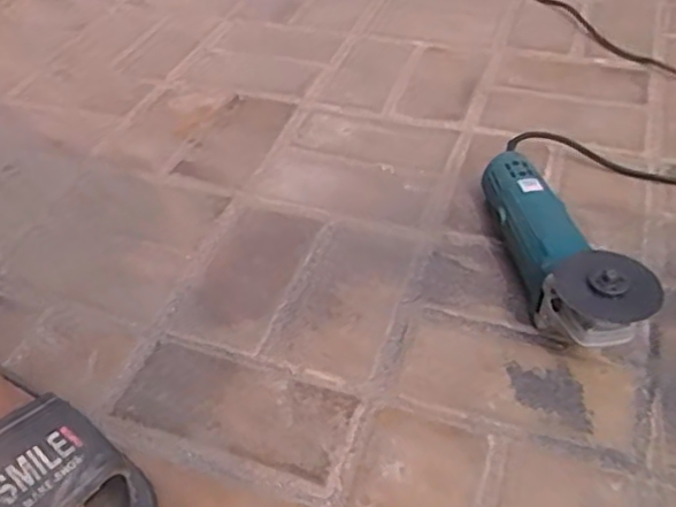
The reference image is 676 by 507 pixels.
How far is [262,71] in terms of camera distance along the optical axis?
1010 mm

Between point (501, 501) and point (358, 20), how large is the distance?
0.810 m

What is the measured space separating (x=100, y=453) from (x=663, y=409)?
441 millimetres

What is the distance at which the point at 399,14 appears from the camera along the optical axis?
1149mm

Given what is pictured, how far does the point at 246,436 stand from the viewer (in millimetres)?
558

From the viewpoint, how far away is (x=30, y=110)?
3.065ft

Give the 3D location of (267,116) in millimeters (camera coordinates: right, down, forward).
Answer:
(-92, -176, 920)

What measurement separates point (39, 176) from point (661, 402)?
69.5cm

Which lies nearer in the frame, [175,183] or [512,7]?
[175,183]

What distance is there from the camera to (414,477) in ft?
1.755

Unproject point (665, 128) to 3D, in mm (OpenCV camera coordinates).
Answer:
(391, -149, 897)

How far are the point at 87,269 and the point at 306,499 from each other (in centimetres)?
35.0

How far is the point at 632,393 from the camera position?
0.596 meters

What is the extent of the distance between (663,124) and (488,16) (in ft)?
1.163

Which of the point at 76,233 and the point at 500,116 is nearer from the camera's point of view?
the point at 76,233

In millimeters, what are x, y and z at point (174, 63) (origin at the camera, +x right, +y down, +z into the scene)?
(-242, -279, 1046)

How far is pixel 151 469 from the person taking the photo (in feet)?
1.756

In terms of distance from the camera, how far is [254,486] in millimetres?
526

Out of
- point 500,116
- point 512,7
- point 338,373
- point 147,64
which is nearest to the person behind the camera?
point 338,373

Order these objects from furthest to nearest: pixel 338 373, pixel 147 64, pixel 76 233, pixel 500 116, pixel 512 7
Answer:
1. pixel 512 7
2. pixel 147 64
3. pixel 500 116
4. pixel 76 233
5. pixel 338 373

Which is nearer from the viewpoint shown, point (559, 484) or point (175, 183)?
point (559, 484)

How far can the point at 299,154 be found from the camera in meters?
0.867

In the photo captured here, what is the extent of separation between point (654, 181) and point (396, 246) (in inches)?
12.16
